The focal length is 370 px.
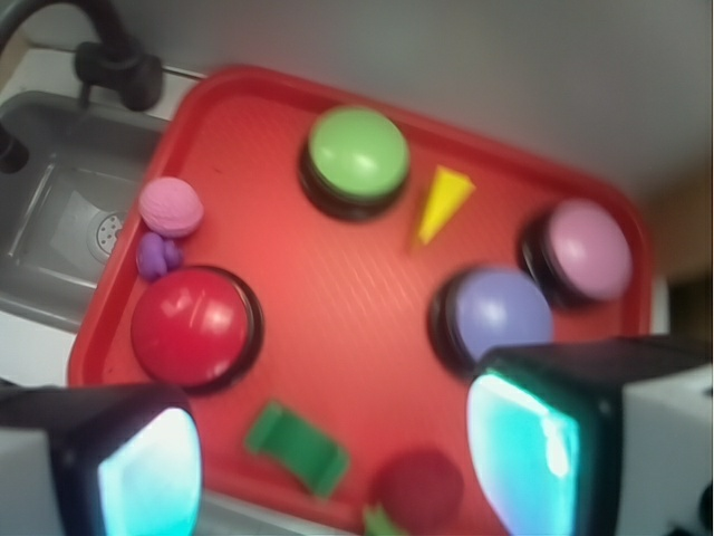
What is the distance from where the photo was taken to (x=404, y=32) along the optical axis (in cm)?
25.0

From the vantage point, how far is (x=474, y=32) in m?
0.238

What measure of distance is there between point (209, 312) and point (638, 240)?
1.166 feet

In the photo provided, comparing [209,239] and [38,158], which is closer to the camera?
[209,239]

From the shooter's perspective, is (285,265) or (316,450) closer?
(316,450)

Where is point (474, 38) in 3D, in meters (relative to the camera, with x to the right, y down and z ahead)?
(0.093, -0.161, 0.242)

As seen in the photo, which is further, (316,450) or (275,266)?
(275,266)

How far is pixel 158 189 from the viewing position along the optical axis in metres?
0.245

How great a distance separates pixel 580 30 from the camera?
0.217 m

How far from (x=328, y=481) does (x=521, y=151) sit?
0.298 meters

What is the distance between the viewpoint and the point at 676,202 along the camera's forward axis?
11.18 inches

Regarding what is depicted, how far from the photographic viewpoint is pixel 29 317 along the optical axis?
0.254 m

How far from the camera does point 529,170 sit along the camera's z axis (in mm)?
309

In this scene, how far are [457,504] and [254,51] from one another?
35.7 cm

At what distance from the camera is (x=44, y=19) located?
0.946 feet

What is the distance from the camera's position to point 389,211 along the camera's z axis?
292 millimetres

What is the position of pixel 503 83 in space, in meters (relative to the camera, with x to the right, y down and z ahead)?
(0.123, -0.142, 0.266)

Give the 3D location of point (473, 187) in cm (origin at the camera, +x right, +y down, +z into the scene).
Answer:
(11.3, -7.2, 30.6)

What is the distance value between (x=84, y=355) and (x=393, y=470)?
0.709 ft

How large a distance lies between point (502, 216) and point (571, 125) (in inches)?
3.52

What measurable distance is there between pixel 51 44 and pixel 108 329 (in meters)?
0.281
